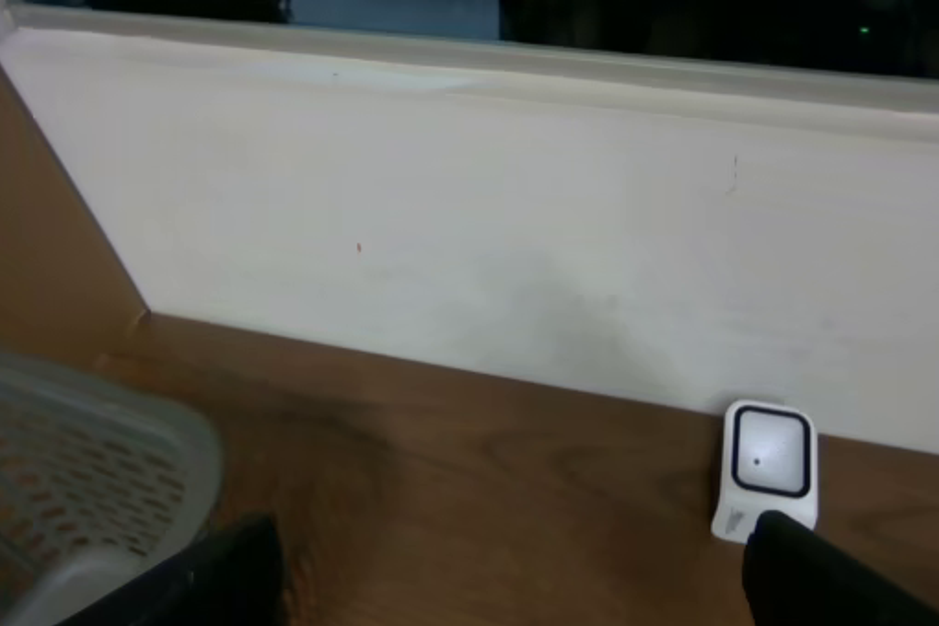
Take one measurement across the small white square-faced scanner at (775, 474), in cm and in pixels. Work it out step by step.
Actual size ≈ 8.5 cm
Endpoints: (722, 468), (815, 480)
Size in pixels = √((815 − 722)² + (480 − 468)²) = 94 px
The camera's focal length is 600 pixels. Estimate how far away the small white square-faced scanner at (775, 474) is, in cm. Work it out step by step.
Depth = focal length × actual size ÷ size in pixels = 600 × 8.5 ÷ 94 = 54.3 cm
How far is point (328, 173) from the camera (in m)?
0.591
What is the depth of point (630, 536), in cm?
60.1
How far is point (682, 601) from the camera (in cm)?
55.7
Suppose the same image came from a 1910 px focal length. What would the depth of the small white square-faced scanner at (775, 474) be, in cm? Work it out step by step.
Depth = focal length × actual size ÷ size in pixels = 1910 × 8.5 ÷ 94 = 172.7 cm
